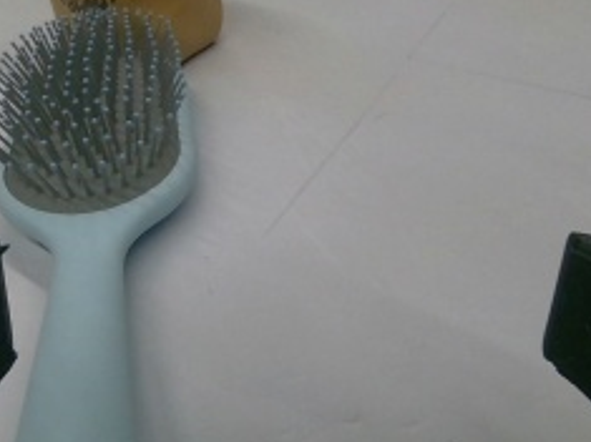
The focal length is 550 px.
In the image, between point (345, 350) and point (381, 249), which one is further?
point (381, 249)

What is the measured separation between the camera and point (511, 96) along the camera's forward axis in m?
0.250

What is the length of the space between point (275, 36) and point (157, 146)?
14.0 cm

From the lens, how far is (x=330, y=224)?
190mm

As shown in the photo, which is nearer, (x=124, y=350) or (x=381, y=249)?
(x=124, y=350)

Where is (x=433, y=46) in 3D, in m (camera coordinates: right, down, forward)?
(0.067, -0.086, 0.282)

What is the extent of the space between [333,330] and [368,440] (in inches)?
1.30

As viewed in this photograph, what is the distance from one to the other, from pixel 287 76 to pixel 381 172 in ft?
0.259

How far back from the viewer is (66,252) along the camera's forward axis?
0.151 meters

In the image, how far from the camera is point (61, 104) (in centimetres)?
17.1

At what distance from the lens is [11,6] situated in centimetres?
31.9

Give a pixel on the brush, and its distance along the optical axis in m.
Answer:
[81, 264], 0.148 m

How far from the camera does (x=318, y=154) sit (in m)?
0.218

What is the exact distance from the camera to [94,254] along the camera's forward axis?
0.494 ft

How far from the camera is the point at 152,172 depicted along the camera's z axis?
17.4 cm

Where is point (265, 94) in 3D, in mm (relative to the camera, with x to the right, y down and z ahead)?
(-14, -57, 249)

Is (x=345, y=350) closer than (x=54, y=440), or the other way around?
(x=54, y=440)

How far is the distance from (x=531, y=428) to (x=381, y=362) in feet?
0.128
